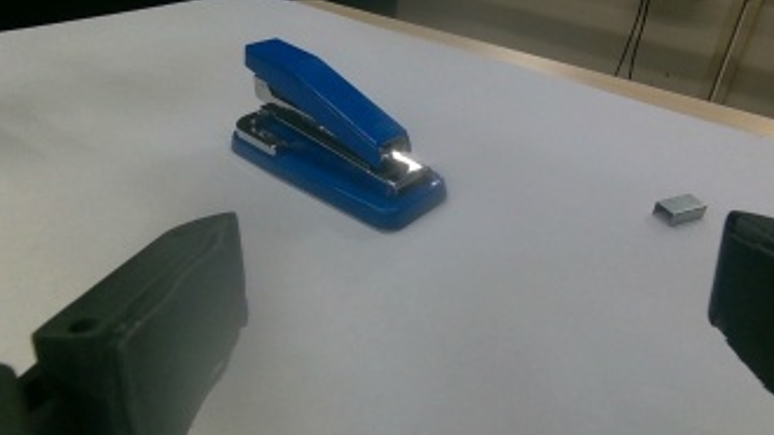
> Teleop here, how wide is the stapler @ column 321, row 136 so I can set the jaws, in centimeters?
5.7 centimeters
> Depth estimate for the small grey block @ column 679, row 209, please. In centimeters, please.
26.1 centimeters
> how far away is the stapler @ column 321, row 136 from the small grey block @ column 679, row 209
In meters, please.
0.191 meters
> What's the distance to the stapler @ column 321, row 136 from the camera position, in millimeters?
274 millimeters
